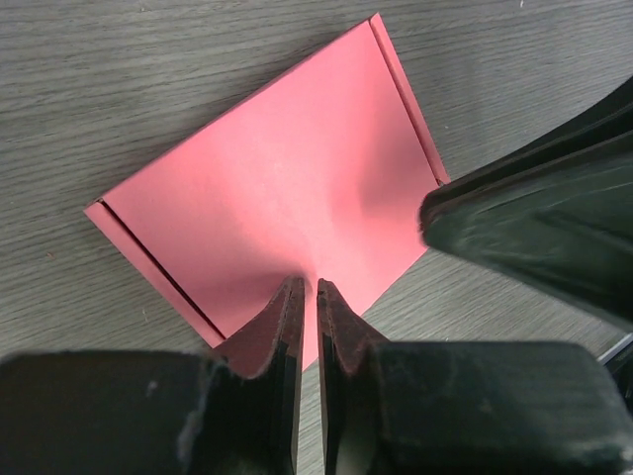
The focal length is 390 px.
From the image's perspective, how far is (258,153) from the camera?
13.6cm

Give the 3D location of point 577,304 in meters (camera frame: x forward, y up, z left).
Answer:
(0.127, -0.021, -0.086)

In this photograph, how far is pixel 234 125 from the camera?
131 millimetres

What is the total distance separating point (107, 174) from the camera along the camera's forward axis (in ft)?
0.452

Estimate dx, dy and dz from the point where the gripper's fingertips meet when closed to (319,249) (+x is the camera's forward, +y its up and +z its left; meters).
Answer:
(0.007, 0.014, -0.004)

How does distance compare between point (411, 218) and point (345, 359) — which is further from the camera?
point (411, 218)

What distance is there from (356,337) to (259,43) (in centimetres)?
12.7

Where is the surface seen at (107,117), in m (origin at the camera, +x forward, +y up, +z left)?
(0.135, 0.043, 0.074)

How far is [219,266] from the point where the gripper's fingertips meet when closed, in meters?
0.035

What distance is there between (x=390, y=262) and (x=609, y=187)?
8.6 cm

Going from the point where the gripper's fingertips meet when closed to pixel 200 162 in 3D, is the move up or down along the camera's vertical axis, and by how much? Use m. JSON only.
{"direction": "up", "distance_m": 0.043}

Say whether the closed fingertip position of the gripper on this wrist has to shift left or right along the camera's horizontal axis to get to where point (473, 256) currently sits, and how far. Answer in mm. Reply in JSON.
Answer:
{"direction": "right", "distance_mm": 57}

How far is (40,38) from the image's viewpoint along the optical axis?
0.403ft

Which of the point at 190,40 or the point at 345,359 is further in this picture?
the point at 190,40

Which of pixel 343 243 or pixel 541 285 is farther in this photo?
pixel 343 243

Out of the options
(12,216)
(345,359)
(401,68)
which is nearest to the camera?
(345,359)

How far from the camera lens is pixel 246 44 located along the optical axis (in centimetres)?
15.4

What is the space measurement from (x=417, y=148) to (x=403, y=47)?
58 millimetres

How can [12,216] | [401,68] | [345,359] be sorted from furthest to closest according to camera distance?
[401,68], [12,216], [345,359]

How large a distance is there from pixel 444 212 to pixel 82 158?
0.126 m

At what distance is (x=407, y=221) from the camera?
175 millimetres

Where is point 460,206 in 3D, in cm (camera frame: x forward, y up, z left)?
(12.8, 1.1, -4.7)

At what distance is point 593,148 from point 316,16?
4.69 inches

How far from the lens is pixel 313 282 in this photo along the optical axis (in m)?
0.157

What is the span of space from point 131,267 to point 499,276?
0.220 metres

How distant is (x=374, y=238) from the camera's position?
168 millimetres

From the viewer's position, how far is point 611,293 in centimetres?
12.6
